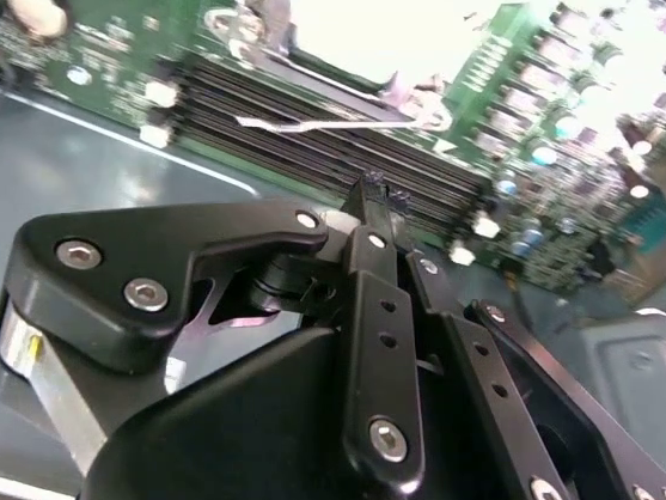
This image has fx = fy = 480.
A string stretched from the cpu located at (350, 2) to the thin silver locking lever located at (316, 127) would measure 55 mm.
From point (416, 162) to point (62, 456) it is 163 mm.
The distance from the camera to point (342, 65) is 176 mm.
Between the thin silver locking lever located at (316, 127) and the cpu located at (350, 2), the one that lies farther from the camera is the thin silver locking lever.
Seen from the camera, point (395, 208) lies at a depth of 147 mm.
Point (530, 489) has a depth from the camera of 65 mm.
From point (317, 170) to point (342, 65) it is 54 mm.
Between point (62, 456) and point (26, 146), the one that lies farther from the camera is point (26, 146).
